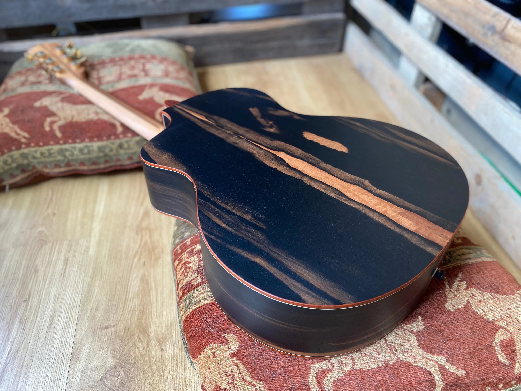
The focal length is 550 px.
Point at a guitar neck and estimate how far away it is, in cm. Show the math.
Location: (116, 108)
Opposite edges: (63, 77), (159, 133)
Apparent span = √((159 - 63)² + (133 - 77)²) = 111 px
True span ≈ 18.0 cm
Distance = focal length · true span / apparent span = 550 · 18.0 / 111 = 89.2 cm
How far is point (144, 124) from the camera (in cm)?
85.0
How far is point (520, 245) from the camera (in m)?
0.797
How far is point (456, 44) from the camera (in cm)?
100.5
